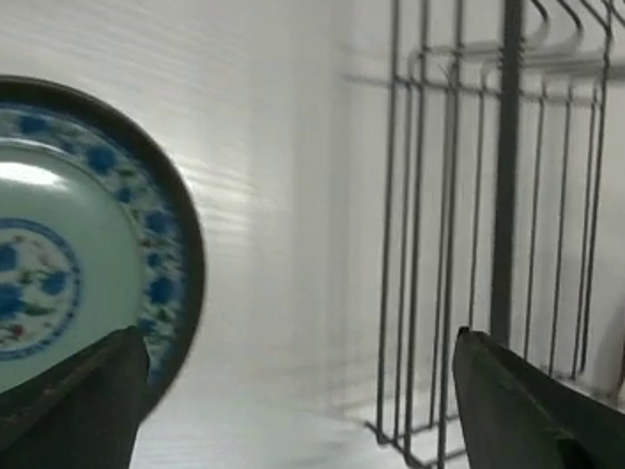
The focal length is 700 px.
For this image, is the camera closer to the spot at (459, 436) or not, when compared with the spot at (284, 11)? True or false?

False

Which of these two is further from the camera: the spot at (179, 22), the spot at (324, 4)? Reply in plain English.

The spot at (324, 4), I'd say.

Find the distance between the spot at (179, 409) and the camera. Reply in plain English.

It's roughly 0.314 m from the lens.

